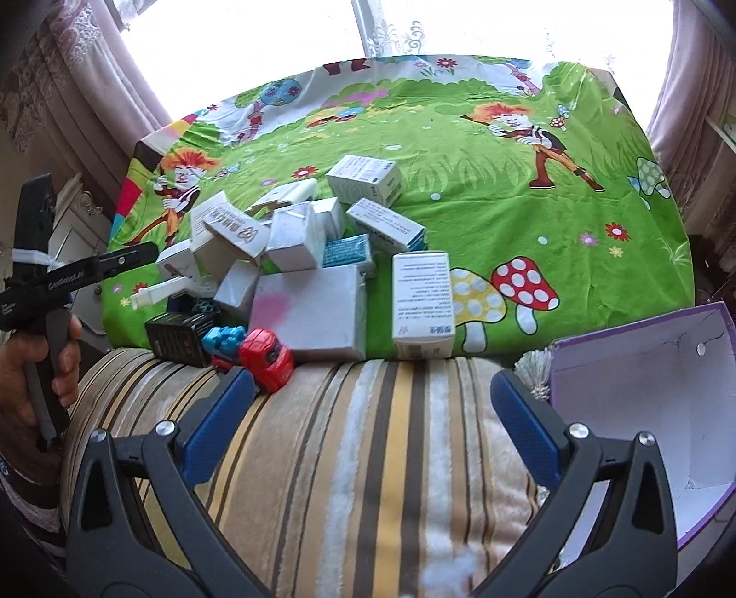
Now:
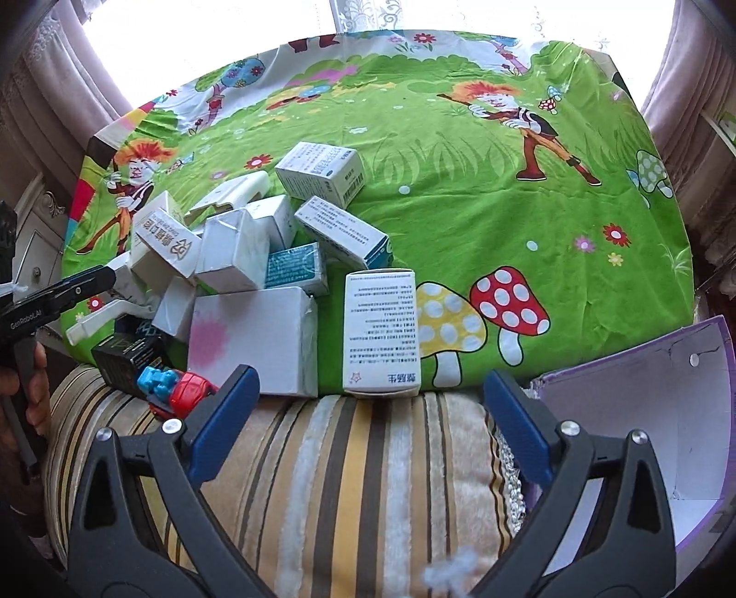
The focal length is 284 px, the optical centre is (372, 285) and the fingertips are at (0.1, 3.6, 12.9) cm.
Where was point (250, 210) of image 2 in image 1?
[312, 205]
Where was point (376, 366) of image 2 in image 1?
[420, 320]
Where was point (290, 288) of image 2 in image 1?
[346, 266]
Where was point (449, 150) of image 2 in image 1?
[471, 164]
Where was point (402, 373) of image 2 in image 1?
[440, 325]
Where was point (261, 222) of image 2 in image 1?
[321, 216]
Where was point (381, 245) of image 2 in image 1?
[420, 235]
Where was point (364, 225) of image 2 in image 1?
[405, 220]
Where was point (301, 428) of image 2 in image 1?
[353, 377]
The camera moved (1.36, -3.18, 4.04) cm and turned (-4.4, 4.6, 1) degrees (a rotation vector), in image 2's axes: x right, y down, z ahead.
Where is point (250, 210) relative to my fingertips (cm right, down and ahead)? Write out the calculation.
In image 1: (312, 205)
Lens distortion: too large to triangulate
Depth ≈ 20.6 cm
Right of the camera ≈ -9.8 cm
Down from the camera ≈ -6.0 cm
From the fingertips = (right, down, depth) - fingertips = (-9.8, -6.0, 20.6) - (0.1, 3.6, 12.9) = (-9.9, -9.6, 7.7) cm
If I closed now, would that point be between the fingertips? no
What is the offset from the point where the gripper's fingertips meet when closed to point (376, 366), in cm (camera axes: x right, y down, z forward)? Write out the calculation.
In image 1: (420, 320)
Lens distortion: small
With the camera's turn undone = (420, 320) rotated by (4.4, -4.6, -1) degrees = (397, 297)
Shift in y = 297 - 366 = -69 px
Pixels from centre = 297 - 285 = 12 px
Depth = (focal length × move down - pixels from centre × move ahead) / shift = (284 × (-3.18) - 12 × 4.04) / (-69) = (-903.12 - 48.48) / (-69) = -951.6 / (-69) = 13.8 cm
Right of the camera = (x - centre x) × depth / focal length = (376 - 372) × 13.8 / 284 = 0.2 cm
Down from the camera = (y - centre y) × depth / focal length = (366 - 285) × 13.8 / 284 = 3.9 cm
From the fingertips = (right, down, depth) - fingertips = (0.2, 3.9, 13.8) - (0.1, 3.6, 12.9) = (0.1, 0.3, 0.9) cm
If I closed now, would that point be between the fingertips? maybe
